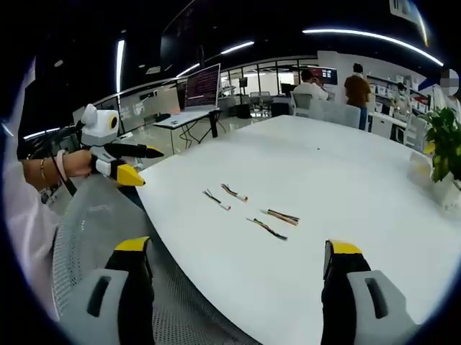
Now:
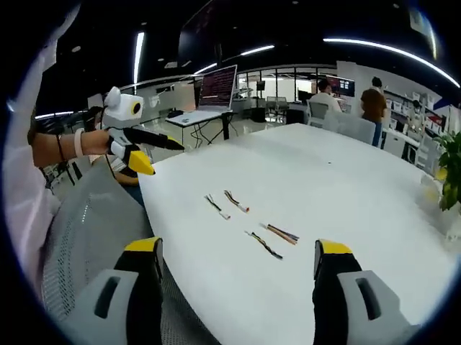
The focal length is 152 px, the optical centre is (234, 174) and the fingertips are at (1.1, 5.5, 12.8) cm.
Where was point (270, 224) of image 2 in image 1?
[270, 209]
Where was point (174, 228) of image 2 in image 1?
[177, 225]
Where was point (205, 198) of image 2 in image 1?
[203, 193]
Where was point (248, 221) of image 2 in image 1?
[248, 208]
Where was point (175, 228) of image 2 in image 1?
[177, 225]
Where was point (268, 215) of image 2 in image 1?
[266, 201]
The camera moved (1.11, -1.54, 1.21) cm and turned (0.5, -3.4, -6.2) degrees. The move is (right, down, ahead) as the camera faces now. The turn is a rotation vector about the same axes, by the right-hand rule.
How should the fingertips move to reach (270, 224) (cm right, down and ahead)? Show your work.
Same point in image 1: (270, 209)
Lens distortion: small
Without the rotation = (270, 209) rotated by (-0.5, 3.4, 6.2) degrees = (276, 215)
Parallax in y = 215 − 224 = -9 px, too small to triangulate
Depth by eye ≈ 28.8 cm
Right of the camera ≈ 7.2 cm
Down from the camera ≈ 10.0 cm
Offset = (right, down, depth) − fingertips = (7.2, 10.0, 28.8) − (1.1, 5.5, 12.8) = (6.1, 4.5, 16.0) cm
Between the fingers? no
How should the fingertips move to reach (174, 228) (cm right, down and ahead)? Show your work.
Same point in image 1: (177, 225)
Lens distortion: small
Without the rotation = (177, 225) rotated by (-0.5, 3.4, 6.2) degrees = (182, 220)
Parallax in x = 182 − 174 = 8 px, too small to triangulate
Depth by eye ≈ 28.7 cm
Right of the camera ≈ -12.5 cm
Down from the camera ≈ 11.4 cm
Offset = (right, down, depth) − fingertips = (-12.5, 11.4, 28.7) − (1.1, 5.5, 12.8) = (-13.6, 5.9, 15.9) cm
Between the fingers? no
